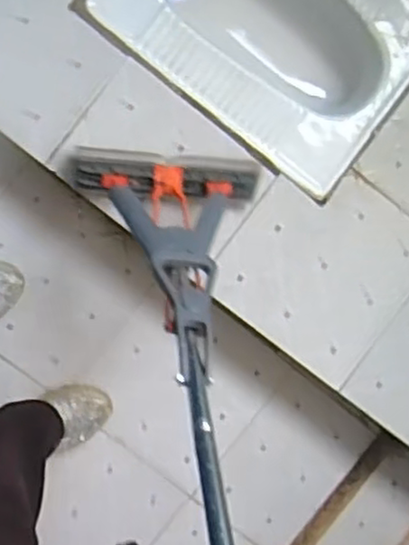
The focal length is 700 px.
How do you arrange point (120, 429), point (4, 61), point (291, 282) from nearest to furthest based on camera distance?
point (4, 61) < point (291, 282) < point (120, 429)

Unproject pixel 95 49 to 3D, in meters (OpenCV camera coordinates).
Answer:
(-0.170, -0.346, 1.067)

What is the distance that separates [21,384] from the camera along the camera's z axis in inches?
48.17

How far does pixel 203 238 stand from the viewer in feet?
3.121

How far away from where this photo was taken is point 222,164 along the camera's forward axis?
3.586 feet

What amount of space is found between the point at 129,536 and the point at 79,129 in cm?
73.2

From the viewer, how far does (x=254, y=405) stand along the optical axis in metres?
1.310

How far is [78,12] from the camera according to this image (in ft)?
3.473

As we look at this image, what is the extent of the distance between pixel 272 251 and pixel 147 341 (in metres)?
0.291

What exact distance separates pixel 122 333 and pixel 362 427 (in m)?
0.498

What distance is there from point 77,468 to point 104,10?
0.794 metres

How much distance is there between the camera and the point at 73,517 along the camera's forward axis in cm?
127.9

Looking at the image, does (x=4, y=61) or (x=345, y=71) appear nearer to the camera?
(x=4, y=61)

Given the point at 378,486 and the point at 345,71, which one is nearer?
the point at 345,71

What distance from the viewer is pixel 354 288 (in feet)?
3.894

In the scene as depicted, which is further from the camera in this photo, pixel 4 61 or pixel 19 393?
pixel 19 393

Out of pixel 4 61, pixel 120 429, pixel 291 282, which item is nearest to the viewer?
pixel 4 61

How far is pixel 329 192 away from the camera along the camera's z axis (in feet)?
3.785

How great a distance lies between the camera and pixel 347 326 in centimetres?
119.2

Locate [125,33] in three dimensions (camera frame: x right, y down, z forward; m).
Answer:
(-0.123, -0.372, 1.076)

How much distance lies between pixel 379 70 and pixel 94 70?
479mm

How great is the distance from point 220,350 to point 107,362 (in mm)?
206

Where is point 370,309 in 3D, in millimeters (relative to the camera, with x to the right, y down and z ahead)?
(276, 61, 1195)
